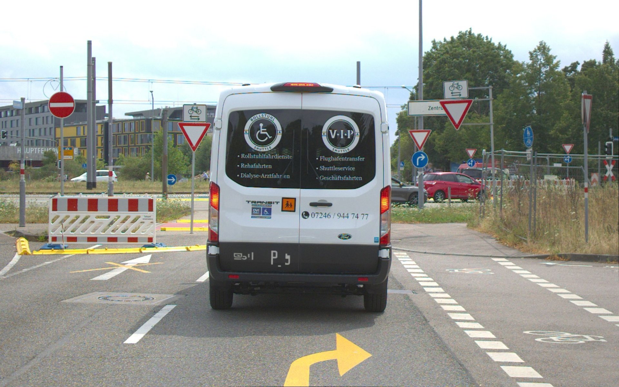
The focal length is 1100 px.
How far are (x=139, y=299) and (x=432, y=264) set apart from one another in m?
7.34

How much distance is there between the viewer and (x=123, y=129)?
31.2 m

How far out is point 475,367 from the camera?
9104 millimetres

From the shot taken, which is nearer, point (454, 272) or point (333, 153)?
point (333, 153)

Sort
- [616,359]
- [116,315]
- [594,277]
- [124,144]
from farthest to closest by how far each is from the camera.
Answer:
[124,144] → [594,277] → [116,315] → [616,359]

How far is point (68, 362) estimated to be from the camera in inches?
358

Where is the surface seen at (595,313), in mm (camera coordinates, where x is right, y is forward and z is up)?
(3434, 13160, -1469)

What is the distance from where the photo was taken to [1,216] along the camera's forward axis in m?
33.7

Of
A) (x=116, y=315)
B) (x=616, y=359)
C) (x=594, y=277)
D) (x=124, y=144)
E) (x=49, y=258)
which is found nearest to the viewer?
(x=616, y=359)

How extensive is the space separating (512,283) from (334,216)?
19.9ft

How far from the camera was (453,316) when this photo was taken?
1252 centimetres

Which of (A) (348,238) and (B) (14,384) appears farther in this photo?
(A) (348,238)

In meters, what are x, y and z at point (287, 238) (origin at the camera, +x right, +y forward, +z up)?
(-0.20, 11.27, -0.49)

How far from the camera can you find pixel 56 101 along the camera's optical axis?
2443 cm

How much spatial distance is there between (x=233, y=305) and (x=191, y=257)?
329 inches

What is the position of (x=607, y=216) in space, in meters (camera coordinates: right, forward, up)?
(6.48, 23.85, -0.58)

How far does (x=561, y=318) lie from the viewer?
12.6 meters

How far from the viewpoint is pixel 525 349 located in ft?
33.4

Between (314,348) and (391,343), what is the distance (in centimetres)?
81

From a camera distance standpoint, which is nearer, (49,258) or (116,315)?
(116,315)

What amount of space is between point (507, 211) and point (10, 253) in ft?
38.2

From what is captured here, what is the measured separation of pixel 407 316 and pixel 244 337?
96.0 inches

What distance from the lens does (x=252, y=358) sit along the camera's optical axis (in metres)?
9.39
